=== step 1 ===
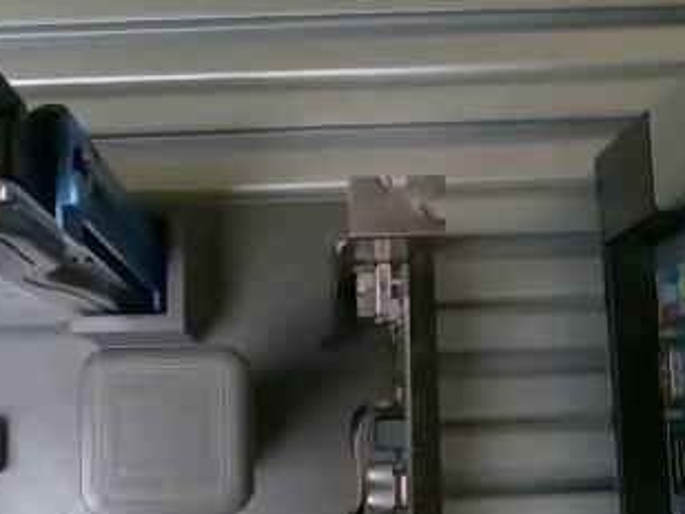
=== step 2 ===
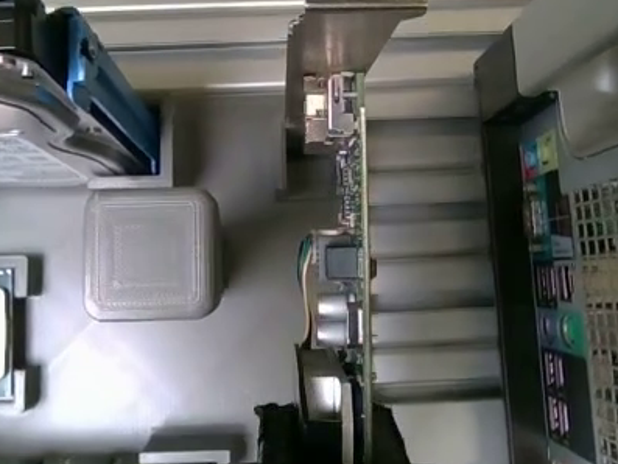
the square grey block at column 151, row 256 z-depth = 131 millimeters.
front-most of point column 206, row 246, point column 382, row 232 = Point column 206, row 246.
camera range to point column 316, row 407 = 136 millimeters.
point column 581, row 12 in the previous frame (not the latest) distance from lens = 321 millimeters.
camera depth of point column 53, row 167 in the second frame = 216 millimeters.
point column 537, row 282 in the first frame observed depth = 300 millimeters.
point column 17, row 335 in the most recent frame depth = 263 millimeters.
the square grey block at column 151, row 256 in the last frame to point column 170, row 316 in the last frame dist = 14 millimeters.
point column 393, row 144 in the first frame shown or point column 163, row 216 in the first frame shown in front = Point column 163, row 216 in the first frame shown.
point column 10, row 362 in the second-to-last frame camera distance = 282 millimeters.
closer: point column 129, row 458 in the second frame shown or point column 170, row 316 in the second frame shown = Point column 170, row 316 in the second frame shown.
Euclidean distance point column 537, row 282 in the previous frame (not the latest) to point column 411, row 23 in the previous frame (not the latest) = 101 millimeters.
